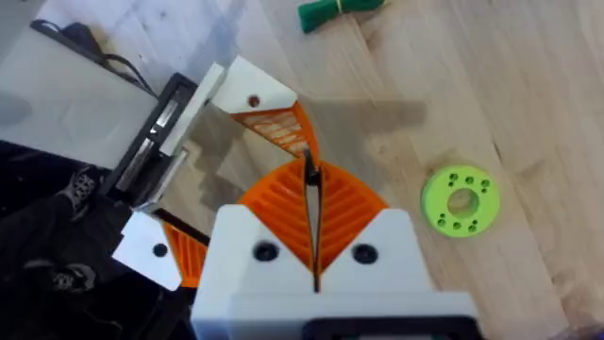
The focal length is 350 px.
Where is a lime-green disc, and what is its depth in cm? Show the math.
Position in the image: (464, 221)
Edges: (421, 201), (498, 201)
Apparent span = 498 - 421 = 77 px
Actual span ≈ 9.1 cm
Distance = focal length × actual span / apparent span = 350 × 9.1 / 77 = 41.4 cm
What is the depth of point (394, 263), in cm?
11.1
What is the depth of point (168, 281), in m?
0.259
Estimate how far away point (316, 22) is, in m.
0.397
